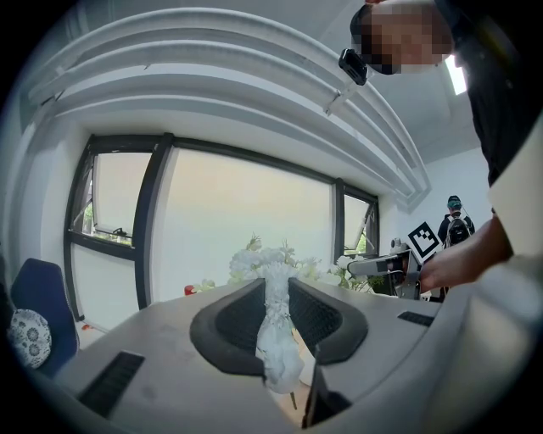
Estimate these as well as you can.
the surface at (281, 166) z-depth: 102 cm
the surface at (289, 232) camera depth: 104 cm
farthest of the surface at (209, 267) and the surface at (302, 198): the surface at (302, 198)
the surface at (187, 187)/the surface at (388, 266) closer to camera: the surface at (388, 266)
spatial distance the surface at (289, 232) to the surface at (302, 198): 33 cm
measured depth of the surface at (340, 233): 115 cm
